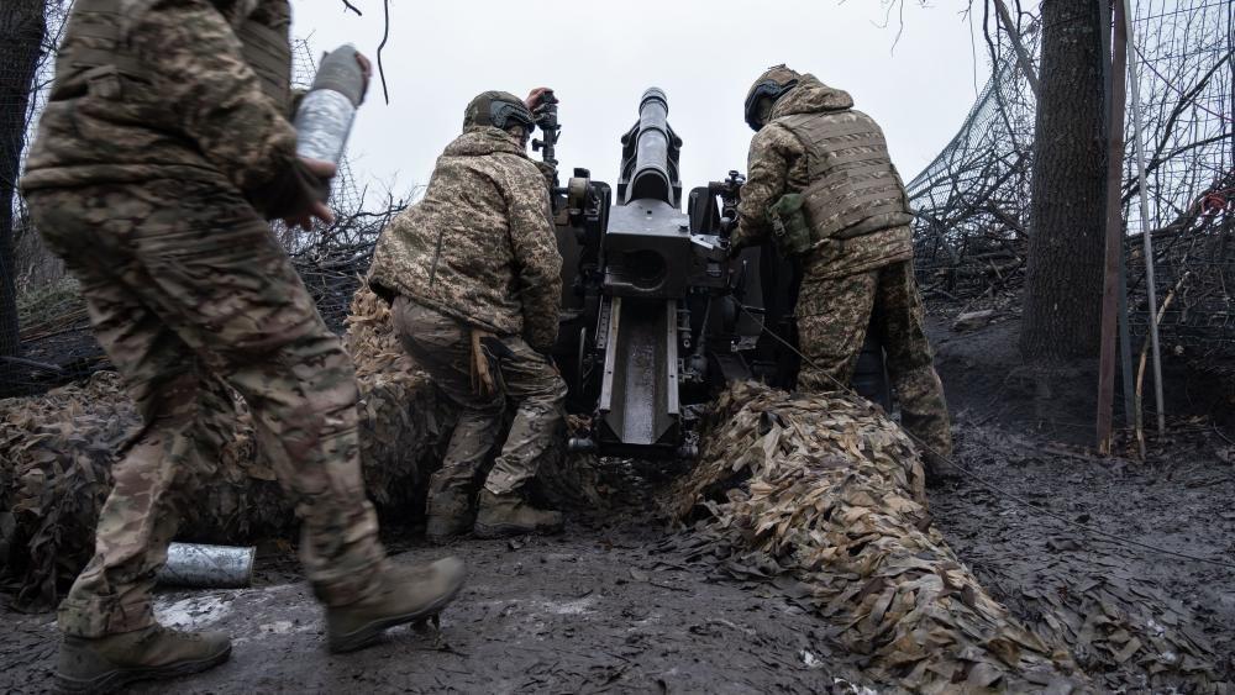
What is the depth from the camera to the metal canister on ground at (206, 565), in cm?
361.1
